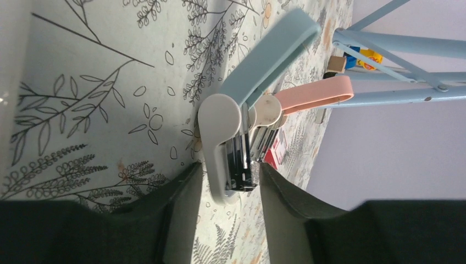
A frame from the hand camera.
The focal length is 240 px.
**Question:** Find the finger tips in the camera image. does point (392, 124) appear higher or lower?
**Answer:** higher

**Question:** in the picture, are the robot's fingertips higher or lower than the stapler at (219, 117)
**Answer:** lower

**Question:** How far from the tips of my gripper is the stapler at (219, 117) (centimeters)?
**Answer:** about 3.6 cm

